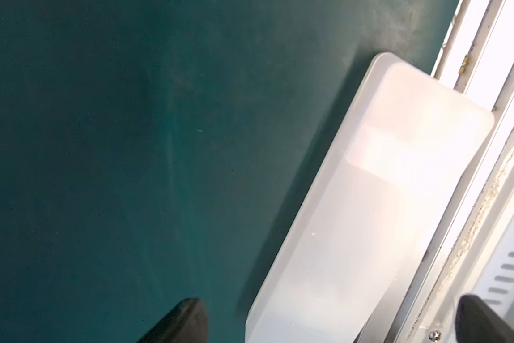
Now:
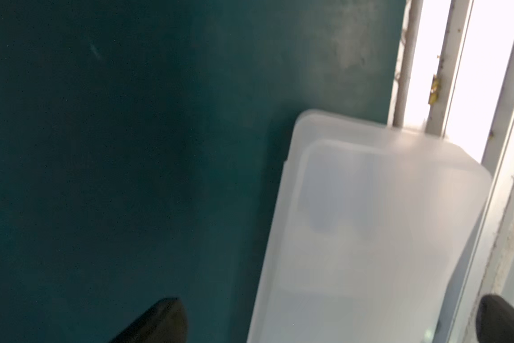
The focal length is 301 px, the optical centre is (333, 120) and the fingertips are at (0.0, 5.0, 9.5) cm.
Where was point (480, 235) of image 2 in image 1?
[472, 182]
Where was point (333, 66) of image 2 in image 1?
[406, 27]
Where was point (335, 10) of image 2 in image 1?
out of view
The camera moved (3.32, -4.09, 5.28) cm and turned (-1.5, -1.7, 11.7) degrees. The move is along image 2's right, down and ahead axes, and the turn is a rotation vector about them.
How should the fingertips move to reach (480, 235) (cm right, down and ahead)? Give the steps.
In image 1: (472, 182)
Lens distortion: small
With the camera's turn undone = (472, 182) rotated by (1.5, 1.7, -11.7) degrees = (491, 144)
Parallax in y = 144 - 235 = -91 px
Pixels from centre = 144 - 120 = 24 px
Depth = (focal length * move down - pixels from centre * move ahead) / parallax = (301 * (-4.09) - 24 * 5.28) / (-91) = (-1231.09 - 126.72) / (-91) = -1357.81 / (-91) = 14.9 cm
Right of the camera: about 7.3 cm
Down from the camera: about 5.3 cm
From the fingertips = (right, down, depth) - fingertips = (7.3, 5.3, 14.9) - (0.0, 5.0, 9.5) = (7.3, 0.3, 5.4) cm
Between the fingers? no
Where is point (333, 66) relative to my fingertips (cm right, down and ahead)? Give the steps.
In image 1: (406, 27)
Lens distortion: small, but non-square pixels can throw off triangulation
Estimated depth: about 10.6 cm
Right of the camera = (x - centre x) * depth / focal length = (333 - 333) * 10.6 / 301 = 0.0 cm
Down from the camera = (y - centre y) * depth / focal length = (66 - 120) * 10.6 / 301 = -1.9 cm
From the fingertips = (right, down, depth) - fingertips = (0.0, -1.9, 10.6) - (0.0, 5.0, 9.5) = (0.0, -6.9, 1.1) cm
Between the fingers? no
